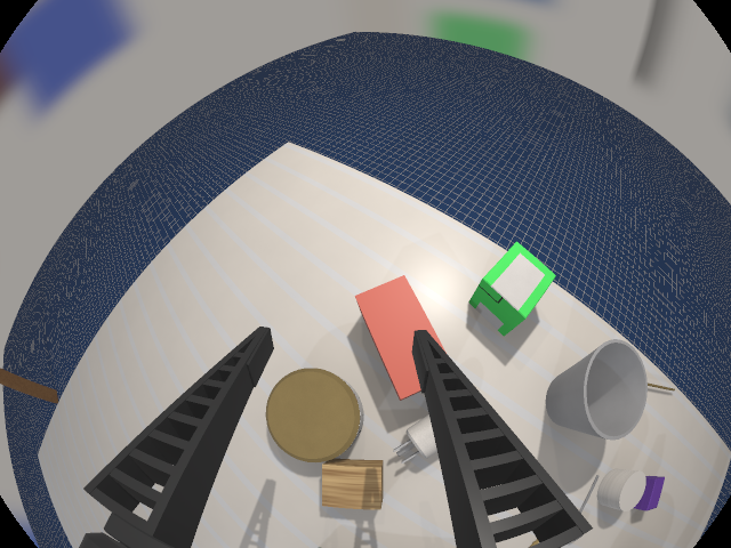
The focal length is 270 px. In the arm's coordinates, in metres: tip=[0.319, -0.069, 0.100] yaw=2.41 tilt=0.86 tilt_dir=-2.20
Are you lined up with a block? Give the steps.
Block: at (395, 330)
Spot straight below the gripper: (371, 378)
Gap right in the image ~ 0.024 m
Gap up in the image ~ 0.033 m
Image right, in the arm's axes = (cos(yaw), sin(yaw)) = (cos(2.41), sin(2.41)) = (-0.744, 0.668)
Image up, in the arm's axes = (-sin(yaw), cos(yaw)) = (-0.668, -0.744)
Move = gap right * image right + gap up * image up = 0.024 * (-0.744, 0.668) + 0.033 * (-0.668, -0.744) = (-0.040, -0.009) m
New position = tip + move = (0.319, -0.069) + (-0.040, -0.009) = (0.279, -0.078) m
Length of the move = sqrt((-0.040)**2 + (-0.009)**2) = 0.041 m
Lined up (within 0.02 m)? 0.041 >= 0.02, so no
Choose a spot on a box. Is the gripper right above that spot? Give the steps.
Box: at (512, 289)
Spot straight below the gripper: (371, 378)
Gap right in the image ~ 0.129 m
Gap up in the image ~ 0.062 m
Image right, in the arm's axes = (cos(yaw), sin(yaw)) = (cos(2.41), sin(2.41)) = (-0.744, 0.668)
Image up, in the arm's axes = (-sin(yaw), cos(yaw)) = (-0.668, -0.744)
Move = gap right * image right + gap up * image up = 0.129 * (-0.744, 0.668) + 0.062 * (-0.668, -0.744) = (-0.137, 0.040) m
New position = tip + move = (0.319, -0.069) + (-0.137, 0.040) = (0.182, -0.029) m
Length of the move = sqrt((-0.137)**2 + 0.040**2) = 0.143 m
Lined up (within 0.02 m)? 0.143 >= 0.02, so no
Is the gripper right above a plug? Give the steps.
Plug: at (419, 438)
Spot straight below the gripper: (371, 378)
Gap right in the image ~ 0.042 m
Gap up in the image ~ -0.055 m
Image right, in the arm's axes = (cos(yaw), sin(yaw)) = (cos(2.41), sin(2.41)) = (-0.744, 0.668)
Image up, in the arm's axes = (-sin(yaw), cos(yaw)) = (-0.668, -0.744)
Move = gap right * image right + gap up * image up = 0.042 * (-0.744, 0.668) + (-0.055) * (-0.668, -0.744) = (0.005, 0.069) m
New position = tip + move = (0.319, -0.069) + (0.005, 0.069) = (0.324, 0.000) m
Length of the move = sqrt(0.005**2 + 0.069**2) = 0.069 m
Lined up (within 0.02 m)? 0.069 >= 0.02, so no
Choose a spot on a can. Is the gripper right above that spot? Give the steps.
Can: at (314, 414)
Spot straight below the gripper: (371, 378)
Gap right in the image ~ -0.044 m
Gap up in the image ~ -0.037 m
Image right, in the arm's axes = (cos(yaw), sin(yaw)) = (cos(2.41), sin(2.41)) = (-0.744, 0.668)
Image up, in the arm's axes = (-sin(yaw), cos(yaw)) = (-0.668, -0.744)
Move = gap right * image right + gap up * image up = -0.044 * (-0.744, 0.668) + (-0.037) * (-0.668, -0.744) = (0.057, -0.002) m
New position = tip + move = (0.319, -0.069) + (0.057, -0.002) = (0.376, -0.071) m
Length of the move = sqrt(0.057**2 + (-0.002)**2) = 0.057 m
Lined up (within 0.02 m)? 0.057 >= 0.02, so no
